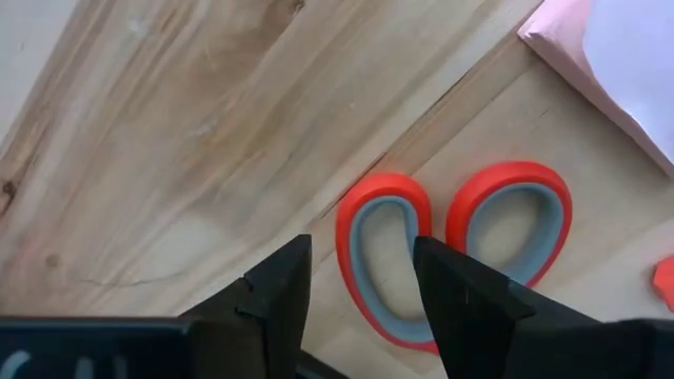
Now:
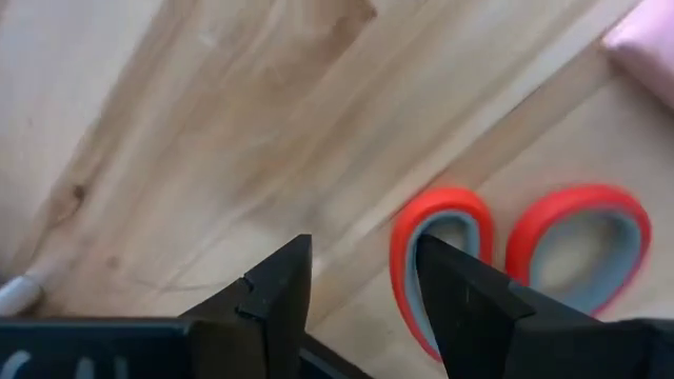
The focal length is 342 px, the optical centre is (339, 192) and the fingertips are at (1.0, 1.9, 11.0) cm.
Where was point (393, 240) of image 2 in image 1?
[337, 226]
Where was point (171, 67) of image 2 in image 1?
[100, 57]
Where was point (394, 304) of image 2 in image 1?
[344, 289]
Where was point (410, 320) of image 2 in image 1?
[362, 305]
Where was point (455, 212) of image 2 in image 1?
[394, 197]
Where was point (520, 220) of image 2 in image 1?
[453, 199]
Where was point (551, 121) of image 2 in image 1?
[477, 108]
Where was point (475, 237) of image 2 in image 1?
[414, 220]
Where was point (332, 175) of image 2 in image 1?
[273, 163]
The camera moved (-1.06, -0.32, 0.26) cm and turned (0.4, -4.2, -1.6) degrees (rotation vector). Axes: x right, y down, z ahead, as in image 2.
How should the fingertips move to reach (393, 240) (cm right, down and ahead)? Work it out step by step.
In image 1: (337, 226)
Lens distortion: small
Without the rotation = (337, 226) rotated by (-0.4, 4.2, 1.6) degrees = (361, 229)
Shift in x = 361 − 393 = -32 px
Pixels from centre = 361 − 339 = 22 px
Depth = (focal length × move right − pixels from centre × move ahead) ÷ shift = (342 × (-1.06) − 22 × 0.26) ÷ (-32) = (-362.52 − 5.72) ÷ (-32) = -368.24 ÷ (-32) = 11.5 cm
Right of the camera = (x − centre x) × depth ÷ focal length = (393 − 339) × 11.5 ÷ 342 = 1.8 cm
Down from the camera = (y − centre y) × depth ÷ focal length = (240 − 192) × 11.5 ÷ 342 = 1.6 cm
Offset = (right, down, depth) − fingertips = (1.8, 1.6, 11.5) − (1.0, 1.9, 11.0) = (0.8, -0.3, 0.5) cm
Between the fingers? maybe
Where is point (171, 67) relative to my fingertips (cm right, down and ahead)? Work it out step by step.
In image 1: (100, 57)
Lens distortion: small
Without the rotation = (100, 57) rotated by (-0.4, 4.2, 1.6) degrees = (140, 60)
Shift in x = 140 − 171 = -31 px
Pixels from centre = 140 − 339 = -199 px
Depth = (focal length × move right − pixels from centre × move ahead) ÷ shift = (342 × (-1.06) − (-199) × 0.26) ÷ (-31) = (-362.52 − (-51.74)) ÷ (-31) = -310.78 ÷ (-31) = 10.0 cm
Right of the camera = (x − centre x) × depth ÷ focal length = (171 − 339) × 10.0 ÷ 342 = -4.9 cm
Down from the camera = (y − centre y) × depth ÷ focal length = (67 − 192) × 10.0 ÷ 342 = -3.7 cm
Offset = (right, down, depth) − fingertips = (-4.9, -3.7, 10.0) − (1.0, 1.9, 11.0) = (-5.9, -5.6, -1.0) cm
Between the fingers? no
